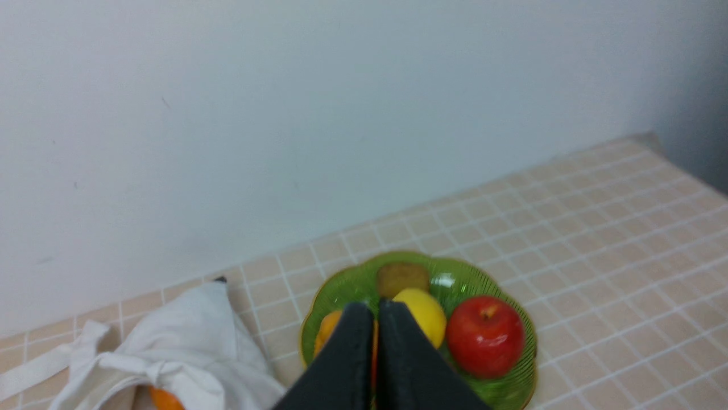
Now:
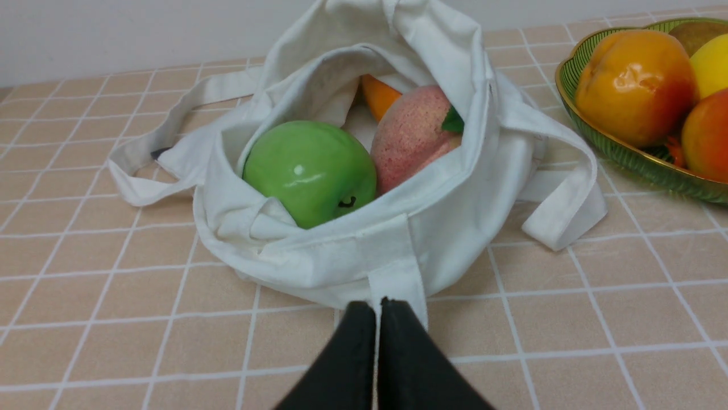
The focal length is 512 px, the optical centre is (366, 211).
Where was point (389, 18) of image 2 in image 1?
[153, 376]
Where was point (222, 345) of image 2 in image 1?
out of view
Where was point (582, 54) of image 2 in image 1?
[319, 303]
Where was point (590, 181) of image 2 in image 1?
out of view
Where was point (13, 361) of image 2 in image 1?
out of view
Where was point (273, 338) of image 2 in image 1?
out of view
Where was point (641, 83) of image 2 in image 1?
hidden
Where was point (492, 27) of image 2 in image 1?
[255, 250]
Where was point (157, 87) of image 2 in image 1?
out of view
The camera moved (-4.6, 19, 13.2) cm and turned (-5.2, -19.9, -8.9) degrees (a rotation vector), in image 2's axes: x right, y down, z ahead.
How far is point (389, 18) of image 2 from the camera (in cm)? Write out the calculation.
In image 1: (153, 376)
Lens distortion: small
Corrected for the turn = (153, 376) rotated by (5.2, 19.9, 8.9) degrees = (327, 297)
Disparity in y = 297 - 18 = 279 px
Pixels from centre = 297 - 211 = 86 px
Depth = (focal length * move down - pixels from centre * move ahead) / disparity = (512 * 19 - 86 * 13.2) / 279 = (9728 - 1135.2) / 279 = 8592.8 / 279 = 30.8 cm
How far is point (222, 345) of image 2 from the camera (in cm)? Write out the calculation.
In image 1: out of view, so can't triangulate
Depth ≈ 27.4 cm
